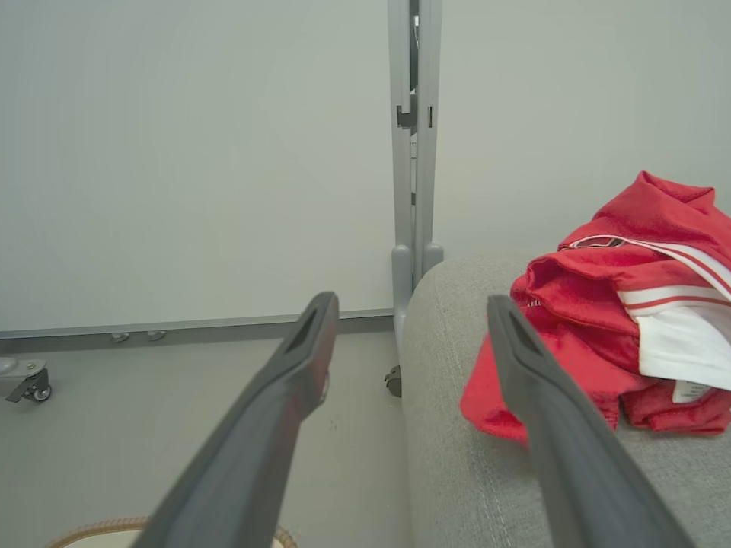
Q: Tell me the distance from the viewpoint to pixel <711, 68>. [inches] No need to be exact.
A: 23
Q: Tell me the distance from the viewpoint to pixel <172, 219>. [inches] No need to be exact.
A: 29
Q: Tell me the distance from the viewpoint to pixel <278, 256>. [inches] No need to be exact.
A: 31
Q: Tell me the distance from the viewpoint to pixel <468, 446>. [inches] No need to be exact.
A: 11
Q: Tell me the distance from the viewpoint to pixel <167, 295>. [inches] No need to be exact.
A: 33
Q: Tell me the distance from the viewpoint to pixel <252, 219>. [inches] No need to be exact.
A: 29
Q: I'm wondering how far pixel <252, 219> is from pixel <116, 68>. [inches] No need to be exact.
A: 12
